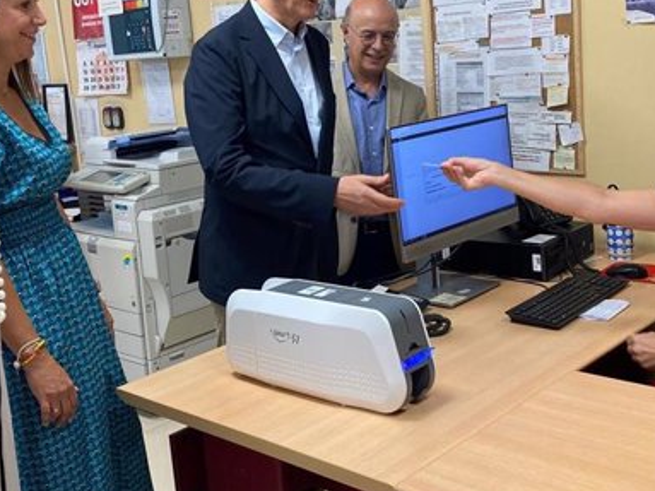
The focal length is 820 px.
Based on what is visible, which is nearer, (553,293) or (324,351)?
(324,351)

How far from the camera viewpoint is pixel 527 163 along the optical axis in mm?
2883

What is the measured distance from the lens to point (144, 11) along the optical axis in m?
3.90

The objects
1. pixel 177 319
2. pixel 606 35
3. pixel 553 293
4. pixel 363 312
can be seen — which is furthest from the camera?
pixel 177 319

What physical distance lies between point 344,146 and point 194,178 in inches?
38.4

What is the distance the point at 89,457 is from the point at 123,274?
1.71 metres

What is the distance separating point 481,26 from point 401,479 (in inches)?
77.1

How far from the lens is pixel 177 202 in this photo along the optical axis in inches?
135

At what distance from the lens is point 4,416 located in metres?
1.52

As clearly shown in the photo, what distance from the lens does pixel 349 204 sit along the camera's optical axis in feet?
6.54

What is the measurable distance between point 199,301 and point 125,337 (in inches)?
13.6

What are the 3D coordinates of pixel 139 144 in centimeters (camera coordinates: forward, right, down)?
(361, -83, -45)

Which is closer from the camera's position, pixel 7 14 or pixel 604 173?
pixel 7 14

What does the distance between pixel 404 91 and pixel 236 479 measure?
162 centimetres

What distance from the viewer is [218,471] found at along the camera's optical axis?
1.73 metres

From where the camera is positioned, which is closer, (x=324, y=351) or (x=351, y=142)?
(x=324, y=351)

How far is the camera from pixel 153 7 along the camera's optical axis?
3839 millimetres

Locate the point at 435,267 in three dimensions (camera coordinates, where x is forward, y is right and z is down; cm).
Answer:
(233, 30, 6)

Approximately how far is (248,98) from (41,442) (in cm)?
94

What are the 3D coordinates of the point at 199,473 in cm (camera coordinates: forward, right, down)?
(183, -28, 49)

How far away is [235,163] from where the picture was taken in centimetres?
201

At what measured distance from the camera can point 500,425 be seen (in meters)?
1.50

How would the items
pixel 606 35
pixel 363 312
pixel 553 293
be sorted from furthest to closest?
pixel 606 35 → pixel 553 293 → pixel 363 312
